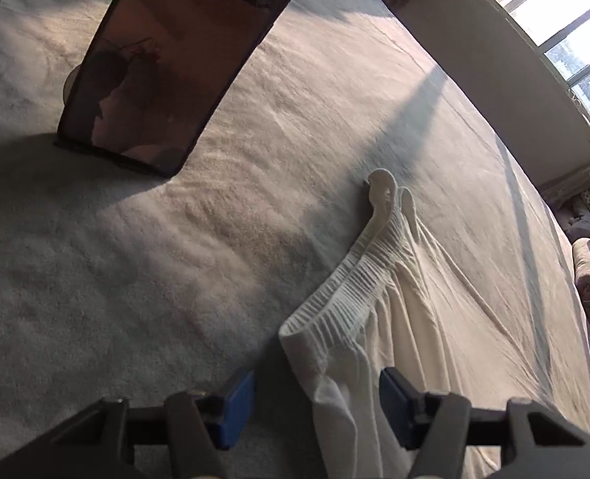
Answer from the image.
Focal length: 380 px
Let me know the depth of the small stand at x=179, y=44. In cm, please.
From the viewpoint of this photo, the small stand at x=179, y=44 is 16.0 cm away.
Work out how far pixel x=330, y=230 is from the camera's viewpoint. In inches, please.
From the viewpoint of this photo, pixel x=330, y=230 is 10.3 in away.
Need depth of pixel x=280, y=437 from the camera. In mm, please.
From the viewpoint of this photo, pixel x=280, y=437 is 154 mm away.
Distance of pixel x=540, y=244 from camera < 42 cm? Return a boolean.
false
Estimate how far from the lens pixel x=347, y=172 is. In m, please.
The distance from the camera to pixel x=347, y=172 is 0.324 m.
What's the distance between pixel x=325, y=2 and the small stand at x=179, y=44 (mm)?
Going straight from pixel x=325, y=2 to the small stand at x=179, y=44 covers 730 mm.
